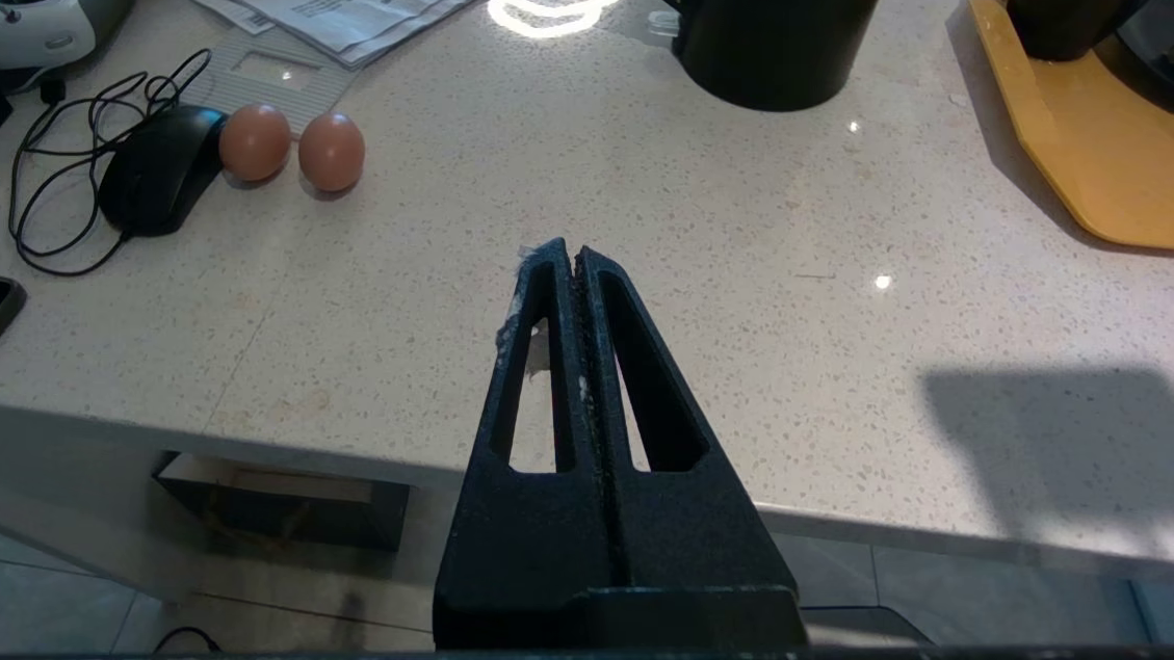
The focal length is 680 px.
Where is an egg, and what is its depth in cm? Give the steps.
Location: (330, 138)
Endpoints: (331, 113), (331, 191)
Apparent size = 191 - 113 = 78 px
Physical size ≈ 5.4 cm
Distance from the camera = focal length · physical size / apparent size = 680 · 5.4 / 78 = 47.1 cm
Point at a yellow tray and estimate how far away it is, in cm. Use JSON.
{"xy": [1093, 131], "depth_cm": 49.1}
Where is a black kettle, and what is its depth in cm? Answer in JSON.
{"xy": [774, 1], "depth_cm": 45.3}
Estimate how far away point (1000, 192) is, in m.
0.461
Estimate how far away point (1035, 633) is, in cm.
104.4
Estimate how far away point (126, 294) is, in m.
0.429
